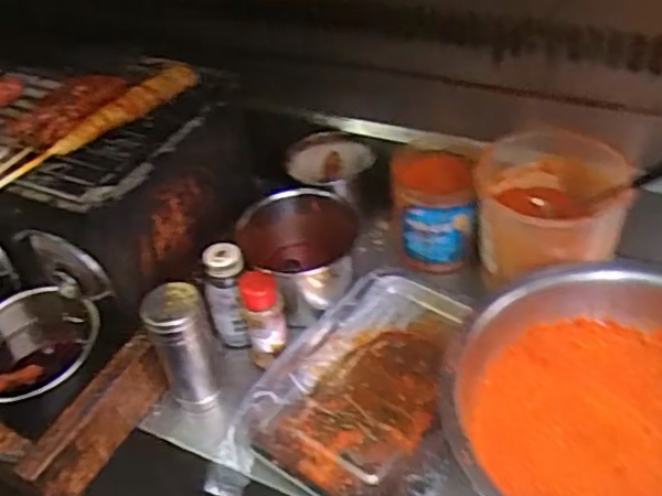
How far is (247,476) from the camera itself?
2.386ft

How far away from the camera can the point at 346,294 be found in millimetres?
871

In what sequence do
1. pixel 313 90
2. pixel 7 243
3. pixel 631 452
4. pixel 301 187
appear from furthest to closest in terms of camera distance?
pixel 313 90, pixel 301 187, pixel 7 243, pixel 631 452

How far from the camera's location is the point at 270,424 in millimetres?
759

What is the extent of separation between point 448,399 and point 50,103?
55.3cm

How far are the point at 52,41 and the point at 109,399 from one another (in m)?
0.603

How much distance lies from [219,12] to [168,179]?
289mm

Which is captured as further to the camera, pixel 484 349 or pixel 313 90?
pixel 313 90

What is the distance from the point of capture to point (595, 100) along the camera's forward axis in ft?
2.631

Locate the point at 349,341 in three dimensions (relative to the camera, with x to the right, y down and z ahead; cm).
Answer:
(2.2, 11.3, 83.2)

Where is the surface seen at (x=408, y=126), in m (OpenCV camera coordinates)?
(0.106, -0.167, 0.945)

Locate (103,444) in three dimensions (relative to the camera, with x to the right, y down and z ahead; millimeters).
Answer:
(-244, 211, 726)

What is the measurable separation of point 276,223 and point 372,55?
252 mm

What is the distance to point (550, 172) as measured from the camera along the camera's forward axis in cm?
85.8

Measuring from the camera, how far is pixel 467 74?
0.859m

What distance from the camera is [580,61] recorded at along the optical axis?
763 mm

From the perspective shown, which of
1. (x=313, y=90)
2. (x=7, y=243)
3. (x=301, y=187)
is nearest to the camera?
(x=7, y=243)

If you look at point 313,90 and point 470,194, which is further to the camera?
point 313,90

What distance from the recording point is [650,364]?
0.755 m

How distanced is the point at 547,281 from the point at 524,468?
204 mm

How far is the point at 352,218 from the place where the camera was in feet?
2.901

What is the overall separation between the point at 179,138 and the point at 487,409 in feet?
1.441

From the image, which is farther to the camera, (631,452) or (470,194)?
(470,194)
